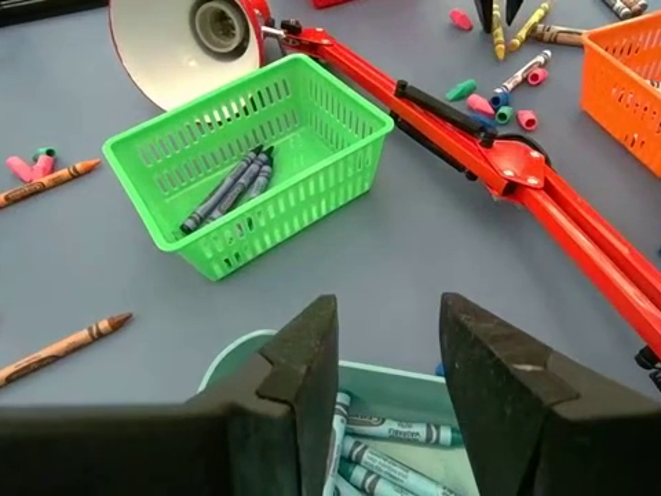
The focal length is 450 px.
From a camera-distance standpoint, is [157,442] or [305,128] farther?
[305,128]

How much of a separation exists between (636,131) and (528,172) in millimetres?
101

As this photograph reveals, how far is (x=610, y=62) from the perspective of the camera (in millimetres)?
287

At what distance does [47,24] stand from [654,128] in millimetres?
623

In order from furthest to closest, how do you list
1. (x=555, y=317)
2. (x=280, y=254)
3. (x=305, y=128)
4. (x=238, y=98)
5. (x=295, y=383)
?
(x=305, y=128) > (x=238, y=98) > (x=280, y=254) > (x=555, y=317) > (x=295, y=383)

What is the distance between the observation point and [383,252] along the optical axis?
0.28 meters

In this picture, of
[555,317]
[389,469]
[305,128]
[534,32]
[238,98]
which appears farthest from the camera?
[534,32]

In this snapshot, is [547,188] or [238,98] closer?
[547,188]

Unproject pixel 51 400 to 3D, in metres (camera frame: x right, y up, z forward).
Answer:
(-0.152, -0.083, 0.247)

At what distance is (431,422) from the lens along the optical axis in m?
0.21

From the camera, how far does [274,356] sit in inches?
2.89

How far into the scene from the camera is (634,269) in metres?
0.21

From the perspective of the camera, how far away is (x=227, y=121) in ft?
1.05

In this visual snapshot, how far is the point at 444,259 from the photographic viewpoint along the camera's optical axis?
27.3 centimetres

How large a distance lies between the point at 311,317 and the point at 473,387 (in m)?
0.03

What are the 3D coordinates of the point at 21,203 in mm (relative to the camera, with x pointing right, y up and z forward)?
(-234, 34, 346)

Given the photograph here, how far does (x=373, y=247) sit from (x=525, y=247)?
3.67 inches

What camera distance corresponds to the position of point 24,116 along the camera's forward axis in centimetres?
41.8

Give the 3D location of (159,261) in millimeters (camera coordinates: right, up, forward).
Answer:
(-112, -9, 297)

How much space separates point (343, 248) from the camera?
28.7cm

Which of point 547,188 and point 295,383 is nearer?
point 295,383

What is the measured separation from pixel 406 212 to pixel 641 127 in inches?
6.41
